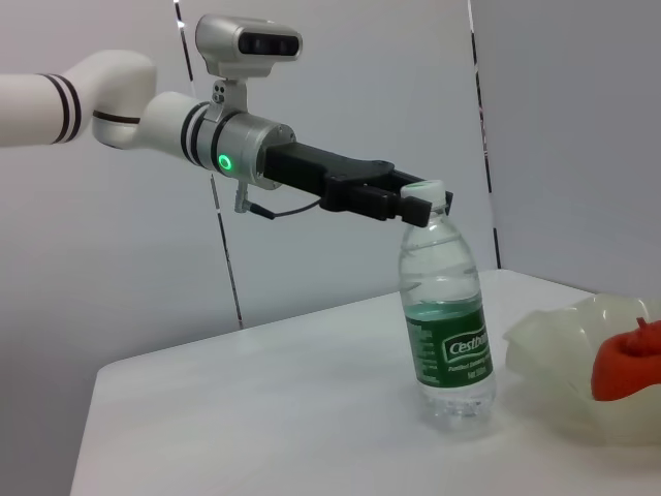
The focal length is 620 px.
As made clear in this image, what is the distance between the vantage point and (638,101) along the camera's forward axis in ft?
2.163

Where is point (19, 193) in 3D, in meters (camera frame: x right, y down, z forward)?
(-0.412, -0.072, 0.817)

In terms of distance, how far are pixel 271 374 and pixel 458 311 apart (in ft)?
0.960

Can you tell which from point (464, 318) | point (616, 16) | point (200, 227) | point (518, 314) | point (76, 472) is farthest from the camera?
point (200, 227)

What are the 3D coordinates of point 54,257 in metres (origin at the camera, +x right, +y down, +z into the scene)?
(-0.376, 0.011, 0.838)

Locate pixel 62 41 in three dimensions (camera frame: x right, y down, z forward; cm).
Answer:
(-35.0, -26.4, 80.4)

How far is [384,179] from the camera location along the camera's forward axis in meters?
0.489

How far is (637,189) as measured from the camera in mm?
686

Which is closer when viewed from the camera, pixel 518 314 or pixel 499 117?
pixel 518 314

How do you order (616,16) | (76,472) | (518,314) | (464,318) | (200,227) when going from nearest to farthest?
1. (464,318)
2. (76,472)
3. (616,16)
4. (518,314)
5. (200,227)

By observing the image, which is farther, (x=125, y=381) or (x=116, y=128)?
(x=125, y=381)

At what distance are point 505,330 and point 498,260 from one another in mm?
289

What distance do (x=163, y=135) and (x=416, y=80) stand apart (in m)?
0.491

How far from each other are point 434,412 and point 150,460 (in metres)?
0.245

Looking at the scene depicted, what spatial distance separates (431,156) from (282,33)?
0.485 metres

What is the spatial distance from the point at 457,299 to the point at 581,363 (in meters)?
0.155

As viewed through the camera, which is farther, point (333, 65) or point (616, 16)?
point (333, 65)

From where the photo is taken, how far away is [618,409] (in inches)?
15.85

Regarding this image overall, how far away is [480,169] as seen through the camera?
0.963m

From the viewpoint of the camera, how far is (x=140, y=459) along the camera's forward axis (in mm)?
545

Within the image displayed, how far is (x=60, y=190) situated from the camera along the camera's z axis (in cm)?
83.0

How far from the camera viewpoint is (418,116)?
93.2 cm

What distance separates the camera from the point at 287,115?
89.0 centimetres
